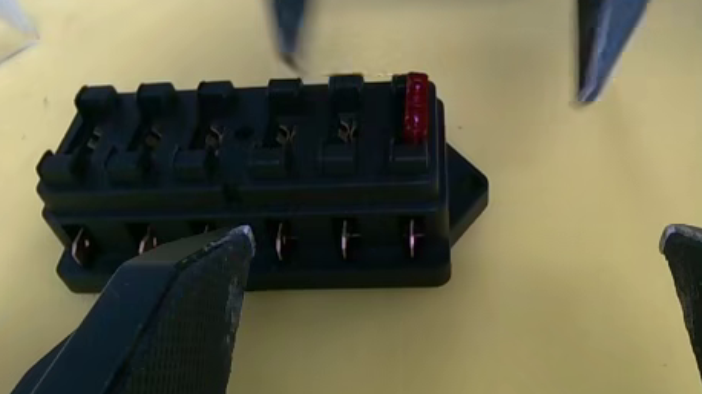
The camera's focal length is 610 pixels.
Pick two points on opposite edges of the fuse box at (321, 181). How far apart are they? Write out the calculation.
Real size ≈ 10.4 cm
Endpoints: (37, 188), (486, 178)
Size in pixels = √((486 - 37)² + (188 - 178)²) = 449 px
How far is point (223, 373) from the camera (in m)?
0.09
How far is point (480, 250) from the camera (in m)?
0.14
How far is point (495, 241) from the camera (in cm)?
14.5
